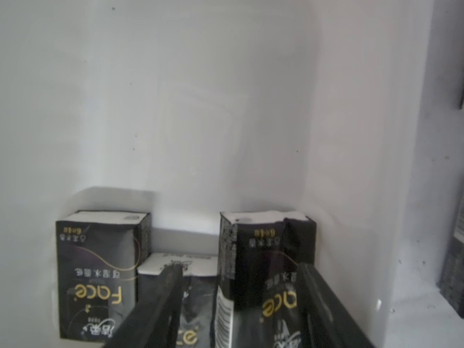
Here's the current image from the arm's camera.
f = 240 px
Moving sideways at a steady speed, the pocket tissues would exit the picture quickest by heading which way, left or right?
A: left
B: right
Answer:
A
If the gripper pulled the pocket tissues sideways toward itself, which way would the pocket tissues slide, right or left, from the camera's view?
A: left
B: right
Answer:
B
